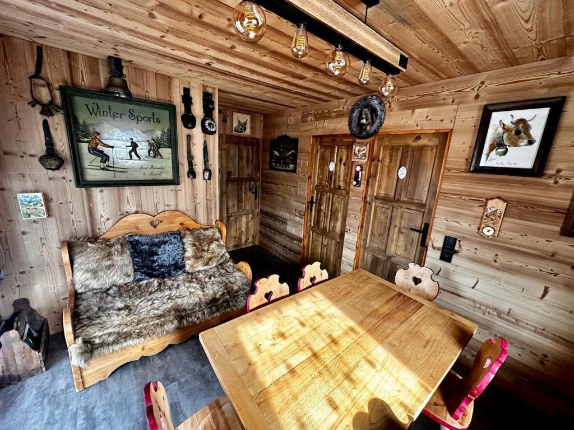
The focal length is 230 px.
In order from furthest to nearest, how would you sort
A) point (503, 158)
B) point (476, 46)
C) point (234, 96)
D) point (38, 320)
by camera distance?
1. point (234, 96)
2. point (38, 320)
3. point (503, 158)
4. point (476, 46)

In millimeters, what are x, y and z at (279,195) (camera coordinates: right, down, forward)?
(-128, -328, 3857)

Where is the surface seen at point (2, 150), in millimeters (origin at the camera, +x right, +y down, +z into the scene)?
(-2163, -492, 1729)

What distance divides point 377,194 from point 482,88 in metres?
1.21

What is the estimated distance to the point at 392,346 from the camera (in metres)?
1.19

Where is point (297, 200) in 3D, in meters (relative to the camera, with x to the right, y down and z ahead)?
(0.16, -0.22, 3.52)

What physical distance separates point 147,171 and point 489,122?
304cm

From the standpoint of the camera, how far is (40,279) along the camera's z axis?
6.58 ft

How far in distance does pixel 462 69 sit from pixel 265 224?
334cm

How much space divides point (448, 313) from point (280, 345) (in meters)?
1.14

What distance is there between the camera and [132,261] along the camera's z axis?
216 centimetres

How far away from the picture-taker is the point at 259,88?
249cm

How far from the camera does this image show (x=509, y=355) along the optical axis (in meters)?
1.77

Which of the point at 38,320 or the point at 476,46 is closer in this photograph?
the point at 476,46

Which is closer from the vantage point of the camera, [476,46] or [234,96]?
[476,46]

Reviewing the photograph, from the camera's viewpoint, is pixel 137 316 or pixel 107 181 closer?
pixel 137 316

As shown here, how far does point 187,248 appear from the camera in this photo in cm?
243

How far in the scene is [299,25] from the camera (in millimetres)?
867

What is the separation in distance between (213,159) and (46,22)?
158cm

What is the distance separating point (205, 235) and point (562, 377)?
3152mm

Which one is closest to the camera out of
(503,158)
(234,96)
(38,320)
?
(503,158)

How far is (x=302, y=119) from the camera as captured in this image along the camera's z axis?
10.6 ft

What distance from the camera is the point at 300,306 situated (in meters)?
1.48
